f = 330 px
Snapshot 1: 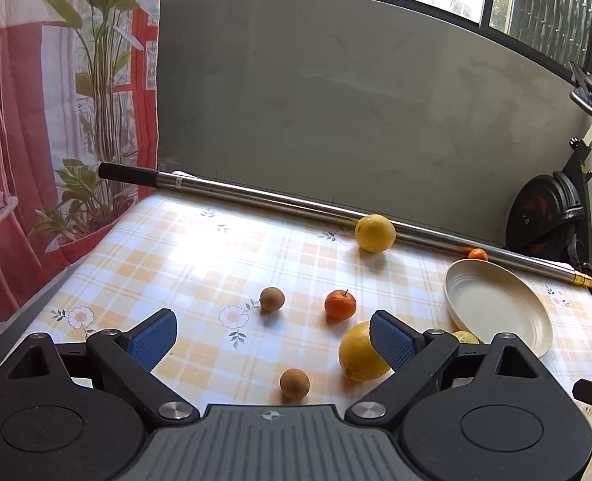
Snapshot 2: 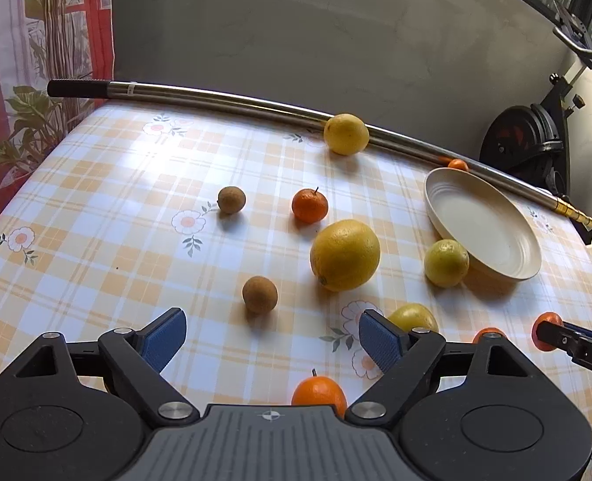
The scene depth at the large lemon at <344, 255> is 24.6 cm.
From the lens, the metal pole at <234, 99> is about 43.3 cm away.
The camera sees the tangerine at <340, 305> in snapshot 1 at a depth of 34.9 cm.
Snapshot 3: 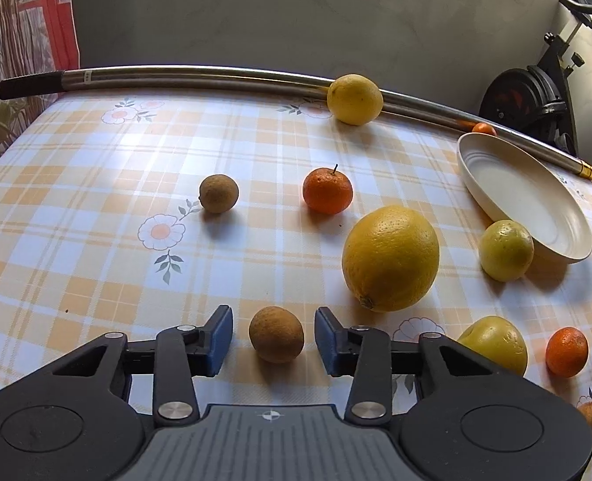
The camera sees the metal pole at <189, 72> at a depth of 33.2 cm.
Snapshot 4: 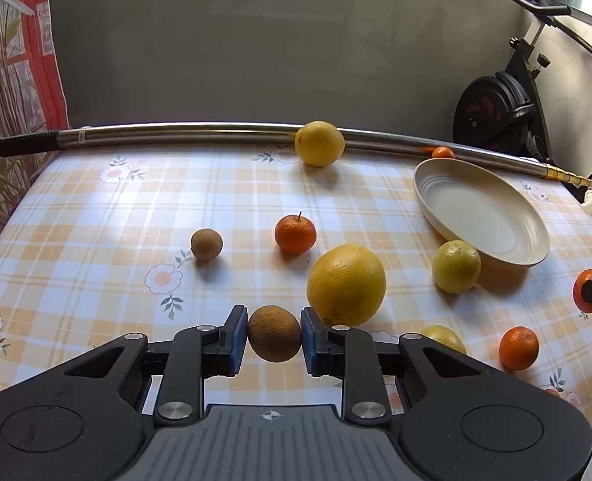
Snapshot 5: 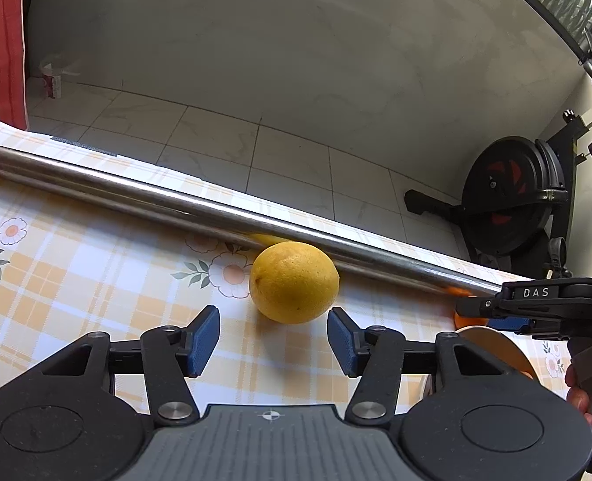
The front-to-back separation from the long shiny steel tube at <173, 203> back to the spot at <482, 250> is 88.3 cm.
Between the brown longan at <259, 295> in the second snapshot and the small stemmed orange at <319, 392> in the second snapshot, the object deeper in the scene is the brown longan.
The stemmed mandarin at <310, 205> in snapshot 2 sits 31.0 cm from the camera.
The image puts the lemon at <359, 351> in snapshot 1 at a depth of 27.7 cm.
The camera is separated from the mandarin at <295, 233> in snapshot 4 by 27.3 cm.
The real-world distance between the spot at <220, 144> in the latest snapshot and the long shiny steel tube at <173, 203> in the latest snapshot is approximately 93.7 cm.
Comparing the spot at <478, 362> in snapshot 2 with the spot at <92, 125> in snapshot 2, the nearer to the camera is the spot at <478, 362> in snapshot 2.
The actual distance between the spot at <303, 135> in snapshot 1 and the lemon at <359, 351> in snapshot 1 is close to 128.7 cm.
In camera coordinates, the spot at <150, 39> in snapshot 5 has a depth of 94.4 cm.
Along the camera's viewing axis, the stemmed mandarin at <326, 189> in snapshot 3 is 21.9 cm out.
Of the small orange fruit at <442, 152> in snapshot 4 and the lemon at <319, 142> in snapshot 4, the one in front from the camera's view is the lemon.
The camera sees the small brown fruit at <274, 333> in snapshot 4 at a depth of 12.0 cm.
